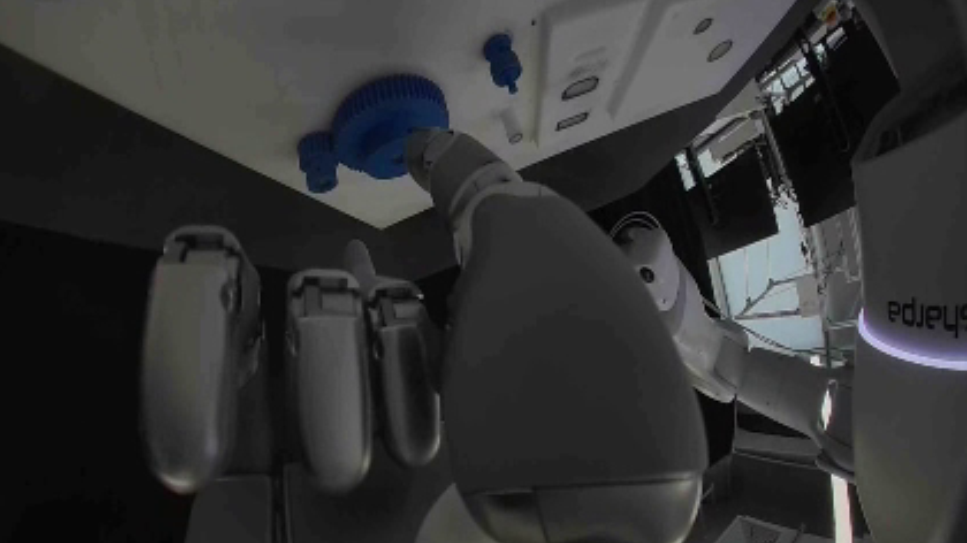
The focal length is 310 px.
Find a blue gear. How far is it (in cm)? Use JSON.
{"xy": [374, 125], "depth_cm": 13.4}
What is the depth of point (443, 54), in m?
0.127
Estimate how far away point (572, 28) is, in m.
0.120
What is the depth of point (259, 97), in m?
0.109
